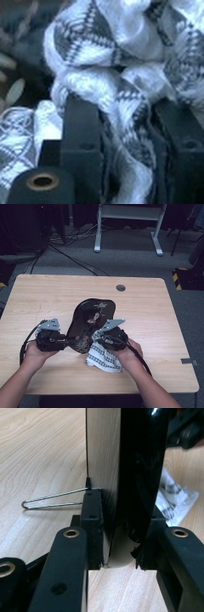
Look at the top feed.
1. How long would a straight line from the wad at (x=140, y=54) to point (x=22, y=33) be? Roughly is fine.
0.03 m
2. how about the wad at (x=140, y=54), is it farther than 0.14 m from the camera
nope
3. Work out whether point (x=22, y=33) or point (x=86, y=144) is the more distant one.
point (x=22, y=33)
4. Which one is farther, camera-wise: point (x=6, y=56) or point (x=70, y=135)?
point (x=6, y=56)
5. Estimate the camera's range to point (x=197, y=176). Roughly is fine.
0.08 m
